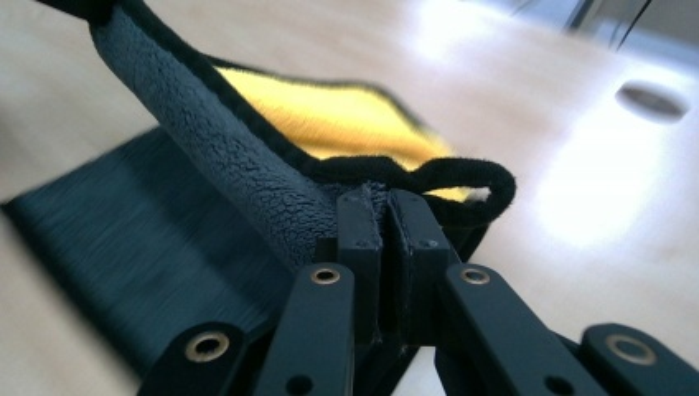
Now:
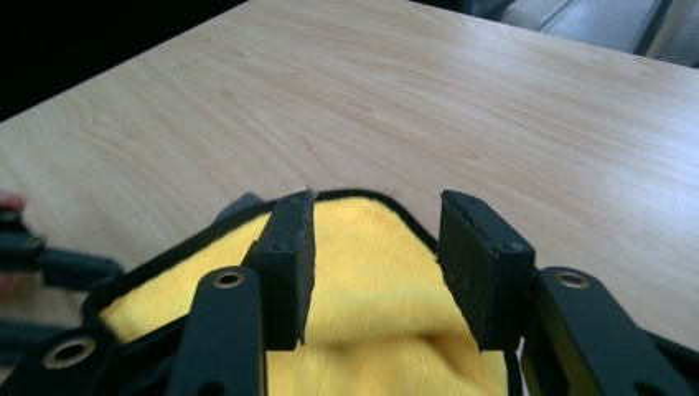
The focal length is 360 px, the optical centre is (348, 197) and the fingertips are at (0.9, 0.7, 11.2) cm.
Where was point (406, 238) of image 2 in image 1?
[392, 114]
